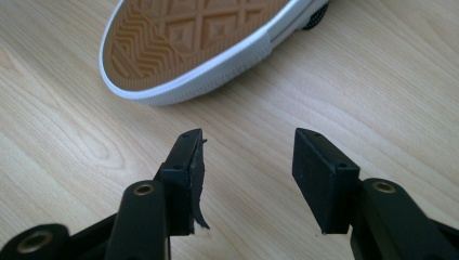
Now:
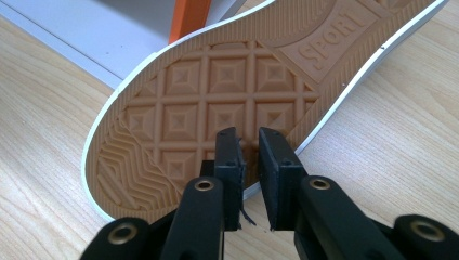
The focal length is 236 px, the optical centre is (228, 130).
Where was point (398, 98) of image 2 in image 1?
[396, 23]
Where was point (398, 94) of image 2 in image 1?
[396, 21]
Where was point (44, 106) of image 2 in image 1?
[59, 10]
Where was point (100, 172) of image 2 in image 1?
[114, 53]
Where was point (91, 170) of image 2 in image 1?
[107, 52]
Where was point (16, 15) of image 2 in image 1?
out of view
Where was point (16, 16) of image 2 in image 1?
out of view
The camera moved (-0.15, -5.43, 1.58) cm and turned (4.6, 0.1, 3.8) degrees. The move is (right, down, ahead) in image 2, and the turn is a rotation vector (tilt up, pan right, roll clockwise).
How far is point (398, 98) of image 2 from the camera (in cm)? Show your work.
Same point in image 1: (396, 23)
Lens distortion: small
With the camera's turn undone = (396, 23) rotated by (-4.6, -0.1, -3.8) degrees = (383, 35)
Parallax in y = 35 - 98 = -63 px
Pixels from centre = 35 - 130 = -95 px
Depth = (focal length * move down - pixels from centre * move ahead) / parallax = (236 * (-5.43) - (-95) * 1.58) / (-63) = (-1281.48 - (-150.1)) / (-63) = -1131.38 / (-63) = 18.0 cm
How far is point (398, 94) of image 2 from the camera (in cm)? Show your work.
Same point in image 1: (396, 21)
Lens distortion: small
With the camera's turn undone = (396, 21) rotated by (-4.6, -0.1, -3.8) degrees = (383, 33)
Parallax in y = 33 - 94 = -61 px
Pixels from centre = 33 - 130 = -97 px
Depth = (focal length * move down - pixels from centre * move ahead) / parallax = (236 * (-5.43) - (-97) * 1.58) / (-61) = (-1281.48 - (-153.26)) / (-61) = -1128.22 / (-61) = 18.5 cm
